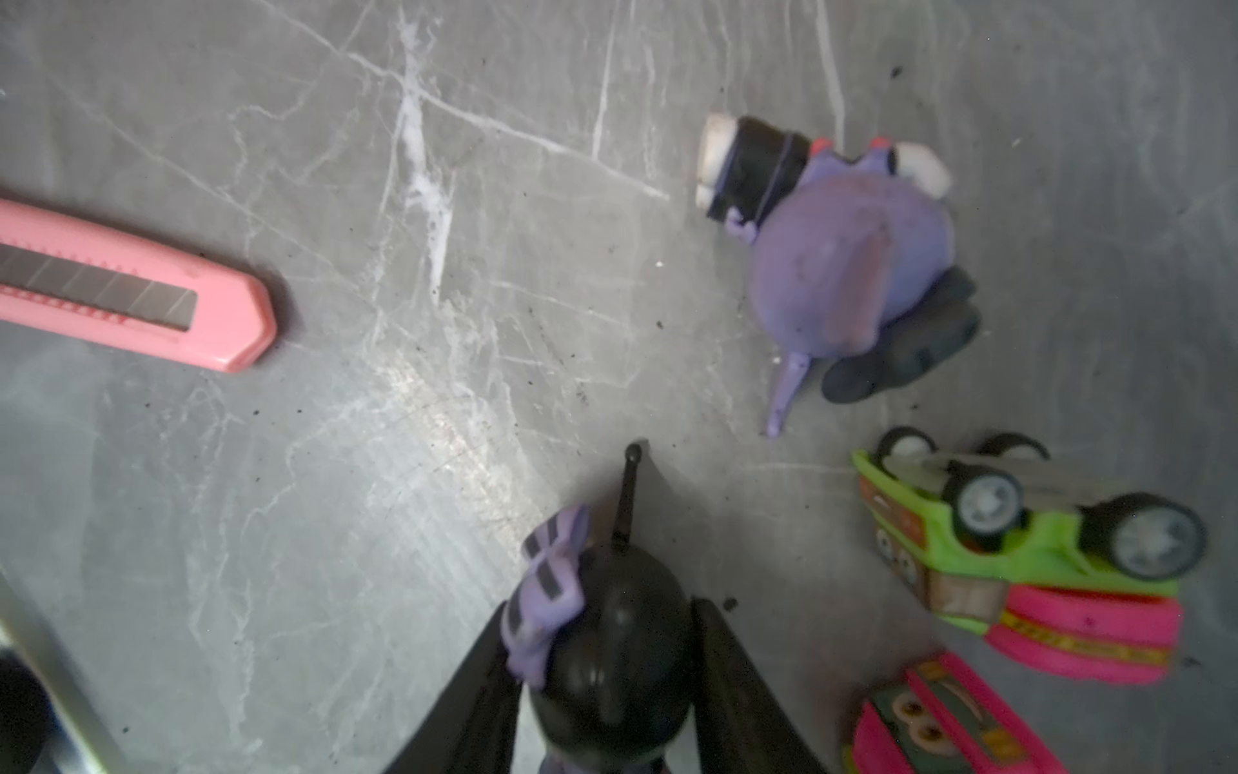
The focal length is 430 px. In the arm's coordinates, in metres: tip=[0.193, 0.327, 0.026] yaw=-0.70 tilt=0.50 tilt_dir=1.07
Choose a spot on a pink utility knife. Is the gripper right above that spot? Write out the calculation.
Pink utility knife: pixel (134, 287)
Where the gripper would land: (599, 622)
Error right in the image ≈ -0.122 m
Error up in the image ≈ 0.072 m
Image right, in the arm's axes = (cos(yaw), sin(yaw)) = (cos(-0.70), sin(-0.70)) = (0.765, -0.644)
Image up, in the arm's axes = (-sin(yaw), cos(yaw)) = (0.644, 0.765)
Move = error right * image right + error up * image up = -0.122 * (0.765, -0.644) + 0.072 * (0.644, 0.765) = (-0.047, 0.134) m
Goal = tip + move = (0.193, 0.327) + (-0.047, 0.134) = (0.146, 0.461) m
Distance to move = sqrt((-0.047)^2 + 0.134^2) = 0.142 m
Lined up (within 0.02 m)? 0.142 >= 0.02, so no
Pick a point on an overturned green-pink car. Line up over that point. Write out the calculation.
Overturned green-pink car: pixel (1026, 556)
Where the gripper would land: (599, 622)
Error right in the image ≈ 0.075 m
Error up in the image ≈ 0.020 m
Image right, in the arm's axes = (cos(yaw), sin(yaw)) = (cos(-0.70), sin(-0.70)) = (0.765, -0.644)
Image up, in the arm's axes = (-sin(yaw), cos(yaw)) = (0.644, 0.765)
Move = error right * image right + error up * image up = 0.075 * (0.765, -0.644) + 0.020 * (0.644, 0.765) = (0.070, -0.033) m
Goal = tip + move = (0.193, 0.327) + (0.070, -0.033) = (0.263, 0.294) m
Distance to move = sqrt(0.070^2 + (-0.033)^2) = 0.077 m
Lined up already (within 0.02 m)? 0.077 >= 0.02, so no
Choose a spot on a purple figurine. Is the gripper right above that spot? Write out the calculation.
Purple figurine: pixel (843, 262)
Where the gripper would land: (599, 622)
Error right in the image ≈ 0.041 m
Error up in the image ≈ 0.066 m
Image right, in the arm's axes = (cos(yaw), sin(yaw)) = (cos(-0.70), sin(-0.70)) = (0.765, -0.644)
Image up, in the arm's axes = (-sin(yaw), cos(yaw)) = (0.644, 0.765)
Move = error right * image right + error up * image up = 0.041 * (0.765, -0.644) + 0.066 * (0.644, 0.765) = (0.074, 0.024) m
Goal = tip + move = (0.193, 0.327) + (0.074, 0.024) = (0.267, 0.351) m
Distance to move = sqrt(0.074^2 + 0.024^2) = 0.078 m
Lined up (within 0.02 m)? 0.078 >= 0.02, so no
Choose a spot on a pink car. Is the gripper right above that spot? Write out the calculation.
Pink car: pixel (952, 724)
Where the gripper would land: (599, 622)
Error right in the image ≈ 0.068 m
Error up in the image ≈ -0.013 m
Image right, in the arm's axes = (cos(yaw), sin(yaw)) = (cos(-0.70), sin(-0.70)) = (0.765, -0.644)
Image up, in the arm's axes = (-sin(yaw), cos(yaw)) = (0.644, 0.765)
Move = error right * image right + error up * image up = 0.068 * (0.765, -0.644) + (-0.013) * (0.644, 0.765) = (0.044, -0.054) m
Goal = tip + move = (0.193, 0.327) + (0.044, -0.054) = (0.237, 0.273) m
Distance to move = sqrt(0.044^2 + (-0.054)^2) = 0.070 m
Lined up (within 0.02 m)? 0.070 >= 0.02, so no
